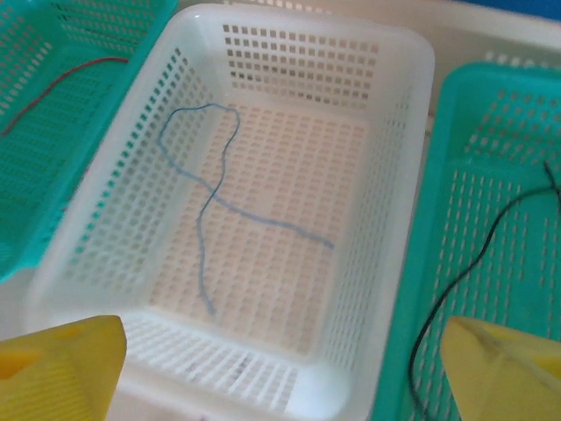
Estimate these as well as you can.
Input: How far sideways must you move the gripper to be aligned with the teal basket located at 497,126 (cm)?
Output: 20.5cm to the right or so.
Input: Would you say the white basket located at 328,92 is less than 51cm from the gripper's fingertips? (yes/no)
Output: yes
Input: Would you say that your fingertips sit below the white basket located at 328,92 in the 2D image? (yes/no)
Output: Yes.
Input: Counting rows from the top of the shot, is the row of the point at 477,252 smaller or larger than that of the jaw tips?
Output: The row number is smaller for the point at 477,252.
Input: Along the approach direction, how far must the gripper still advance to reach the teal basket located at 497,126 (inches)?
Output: 10.2in along the approach axis.
